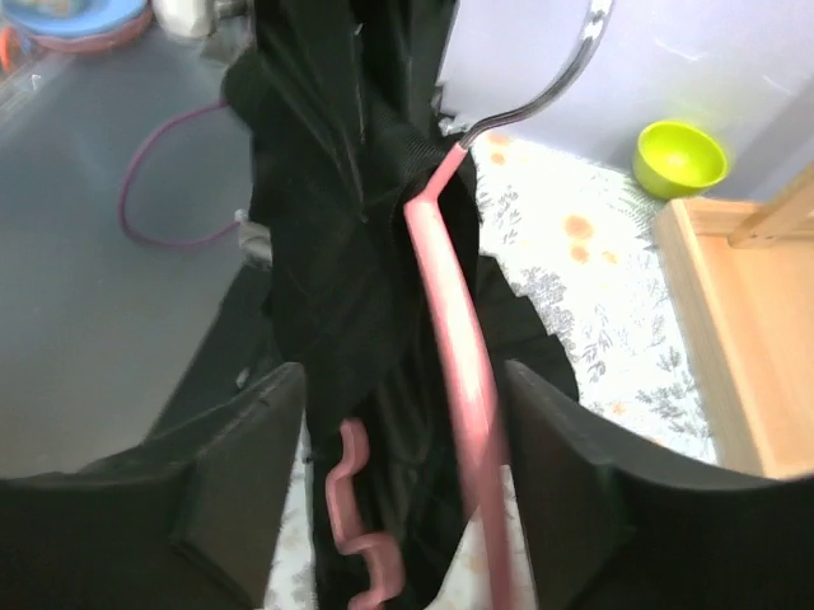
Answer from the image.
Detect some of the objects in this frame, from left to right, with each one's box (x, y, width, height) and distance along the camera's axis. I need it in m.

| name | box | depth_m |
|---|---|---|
| green bowl | [633, 121, 96, 79] | 0.650 |
| wooden tray | [655, 164, 159, 314] | 0.596 |

